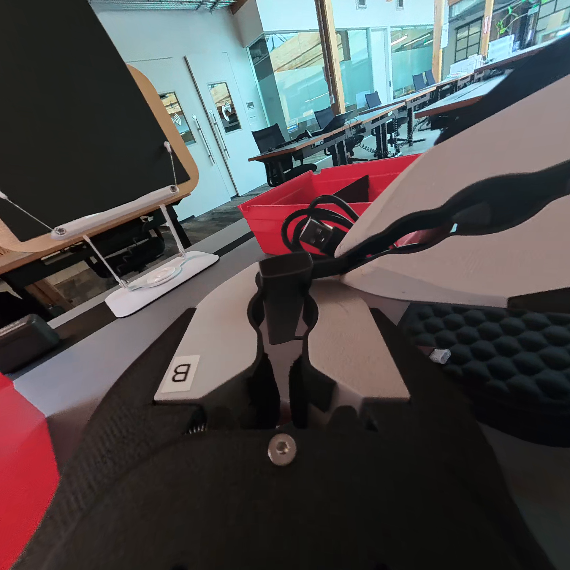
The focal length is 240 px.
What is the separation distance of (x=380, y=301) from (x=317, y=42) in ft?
22.19

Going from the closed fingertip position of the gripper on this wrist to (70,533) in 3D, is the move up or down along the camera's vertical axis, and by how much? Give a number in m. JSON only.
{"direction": "down", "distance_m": 0.051}

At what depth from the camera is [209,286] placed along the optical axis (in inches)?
17.13

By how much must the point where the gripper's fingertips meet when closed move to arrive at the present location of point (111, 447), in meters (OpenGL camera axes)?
(-0.038, -0.046, 0.090)

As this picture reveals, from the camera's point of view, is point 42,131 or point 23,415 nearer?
point 23,415

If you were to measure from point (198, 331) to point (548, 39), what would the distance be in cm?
708.8

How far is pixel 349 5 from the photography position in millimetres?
4782

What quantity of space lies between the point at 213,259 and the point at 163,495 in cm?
51.4

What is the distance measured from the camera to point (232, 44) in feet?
14.83

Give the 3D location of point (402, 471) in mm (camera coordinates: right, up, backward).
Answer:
(23, -36, -46)

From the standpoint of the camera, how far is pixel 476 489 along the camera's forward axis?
0.05 meters

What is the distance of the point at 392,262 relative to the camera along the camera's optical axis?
0.294 feet

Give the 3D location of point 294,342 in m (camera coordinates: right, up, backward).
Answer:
(0.010, -0.063, -0.261)

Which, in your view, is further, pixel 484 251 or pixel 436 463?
pixel 484 251

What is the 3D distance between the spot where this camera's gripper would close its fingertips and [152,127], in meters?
0.49

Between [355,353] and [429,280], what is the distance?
0.04 m

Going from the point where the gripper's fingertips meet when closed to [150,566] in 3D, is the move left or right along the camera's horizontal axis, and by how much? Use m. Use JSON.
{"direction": "left", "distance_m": 0.020}

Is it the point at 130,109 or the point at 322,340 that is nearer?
the point at 322,340

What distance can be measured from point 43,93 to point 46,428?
477mm

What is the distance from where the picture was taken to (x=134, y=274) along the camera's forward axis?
2.61m

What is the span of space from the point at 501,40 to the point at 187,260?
22.098ft

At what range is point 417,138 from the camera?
4.62m

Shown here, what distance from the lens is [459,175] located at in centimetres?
8.3

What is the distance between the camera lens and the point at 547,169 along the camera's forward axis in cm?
7.2

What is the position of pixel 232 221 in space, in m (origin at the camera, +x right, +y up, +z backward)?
(-0.807, 0.971, -3.663)

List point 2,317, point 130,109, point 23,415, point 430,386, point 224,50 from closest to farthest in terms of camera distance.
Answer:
1. point 430,386
2. point 23,415
3. point 130,109
4. point 2,317
5. point 224,50

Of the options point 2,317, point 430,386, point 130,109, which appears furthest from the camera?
point 2,317
